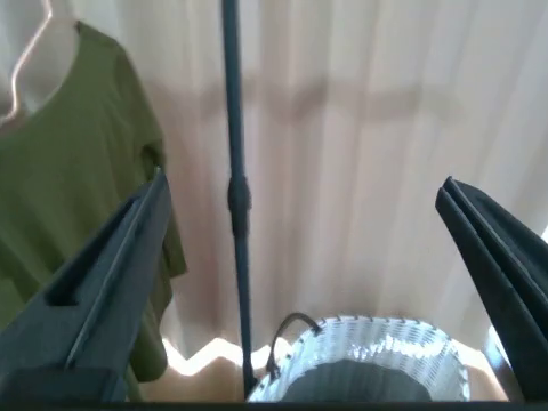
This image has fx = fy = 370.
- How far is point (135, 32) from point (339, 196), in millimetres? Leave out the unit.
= 561
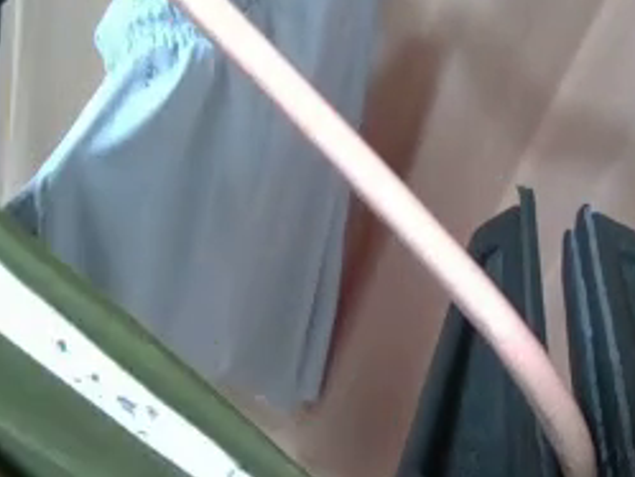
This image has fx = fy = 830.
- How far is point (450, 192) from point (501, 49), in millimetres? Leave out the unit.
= 169
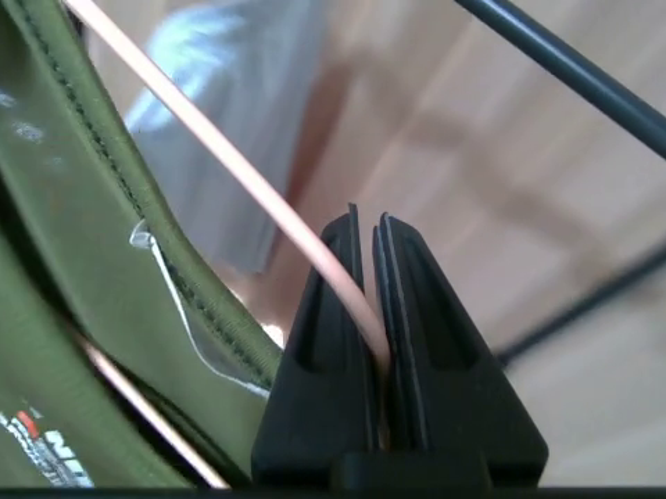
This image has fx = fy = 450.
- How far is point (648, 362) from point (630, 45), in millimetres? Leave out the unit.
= 559
